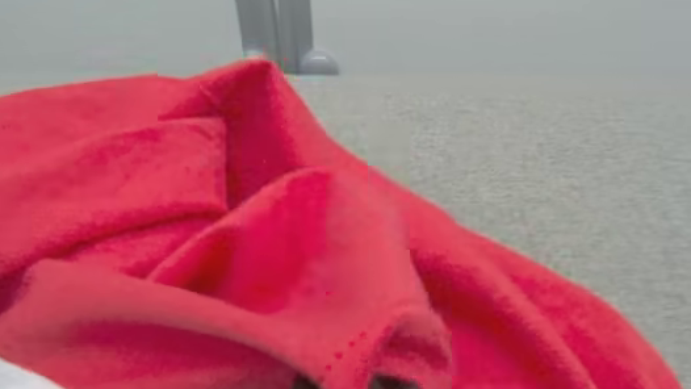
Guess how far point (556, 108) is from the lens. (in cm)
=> Estimated at 36.3cm.
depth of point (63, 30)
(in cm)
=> 71.7cm.
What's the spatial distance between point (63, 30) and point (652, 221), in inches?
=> Around 25.2in, point to point.
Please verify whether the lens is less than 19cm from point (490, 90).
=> No
